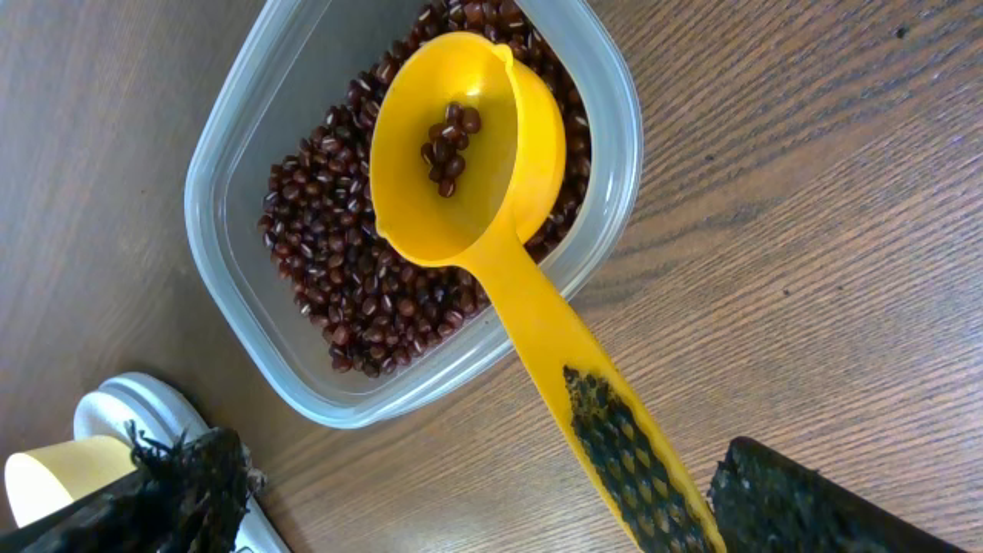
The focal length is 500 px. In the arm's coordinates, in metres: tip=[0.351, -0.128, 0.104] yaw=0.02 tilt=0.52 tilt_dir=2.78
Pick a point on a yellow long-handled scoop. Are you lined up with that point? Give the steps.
Yellow long-handled scoop: at (516, 194)
Where the gripper would land: (542, 397)
Error right in the image ≈ -0.013 m
Error up in the image ≈ 0.046 m
Image right, in the arm's axes = (cos(yaw), sin(yaw)) = (cos(0.02), sin(0.02)) = (1.000, 0.020)
Image up, in the arm's axes = (-sin(yaw), cos(yaw)) = (-0.020, 1.000)
Move = error right × image right + error up × image up = -0.013 × (1.000, 0.020) + 0.046 × (-0.020, 1.000) = (-0.014, 0.046) m
Goal = tip + move = (0.351, -0.128) + (-0.014, 0.046) = (0.337, -0.082) m
Length of the move = √((-0.014)² + 0.046²) = 0.048 m
Lined up (within 0.02 m)? 0.048 ≥ 0.02, so no
